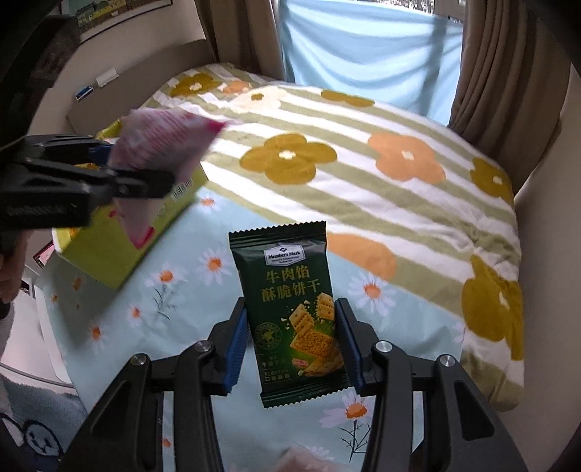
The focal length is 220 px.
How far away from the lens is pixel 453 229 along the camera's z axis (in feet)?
1.601

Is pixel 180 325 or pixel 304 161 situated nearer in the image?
pixel 180 325

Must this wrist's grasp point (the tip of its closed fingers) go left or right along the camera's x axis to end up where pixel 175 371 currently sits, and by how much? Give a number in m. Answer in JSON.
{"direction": "left", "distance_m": 0.041}

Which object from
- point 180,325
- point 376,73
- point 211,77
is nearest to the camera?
point 180,325

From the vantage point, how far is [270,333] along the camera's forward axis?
0.341ft

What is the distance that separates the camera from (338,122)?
748 mm

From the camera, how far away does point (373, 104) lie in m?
0.794

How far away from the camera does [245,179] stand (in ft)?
2.057

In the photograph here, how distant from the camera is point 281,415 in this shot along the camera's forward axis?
0.182 metres

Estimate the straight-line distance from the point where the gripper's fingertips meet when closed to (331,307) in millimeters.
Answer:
28

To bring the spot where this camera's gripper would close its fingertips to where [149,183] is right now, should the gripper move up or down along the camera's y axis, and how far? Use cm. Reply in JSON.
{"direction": "up", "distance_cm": 7.5}

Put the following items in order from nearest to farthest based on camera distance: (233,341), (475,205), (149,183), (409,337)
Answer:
(233,341) → (149,183) → (409,337) → (475,205)

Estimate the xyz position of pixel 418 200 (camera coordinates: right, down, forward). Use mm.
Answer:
(365, -136, 549)

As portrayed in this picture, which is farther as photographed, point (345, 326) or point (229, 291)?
point (229, 291)

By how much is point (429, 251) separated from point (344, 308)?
17.08 inches

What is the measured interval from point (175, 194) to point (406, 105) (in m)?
1.305

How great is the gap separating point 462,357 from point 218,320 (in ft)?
1.408

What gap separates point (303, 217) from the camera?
1.761 ft

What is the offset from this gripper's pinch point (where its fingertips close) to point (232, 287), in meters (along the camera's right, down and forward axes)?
(-0.072, 0.011, 0.133)

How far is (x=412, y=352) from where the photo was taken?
203 mm

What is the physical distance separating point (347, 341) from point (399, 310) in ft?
0.611

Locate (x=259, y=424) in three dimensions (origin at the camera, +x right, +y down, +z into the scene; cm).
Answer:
(-3.3, 18.4, 17.7)

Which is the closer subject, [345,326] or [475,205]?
[345,326]

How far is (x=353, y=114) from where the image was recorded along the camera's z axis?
0.768 metres

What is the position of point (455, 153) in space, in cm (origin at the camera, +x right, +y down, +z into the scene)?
(65.0, -37.4, 63.9)

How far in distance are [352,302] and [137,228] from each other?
0.222 m

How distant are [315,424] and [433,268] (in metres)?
0.374
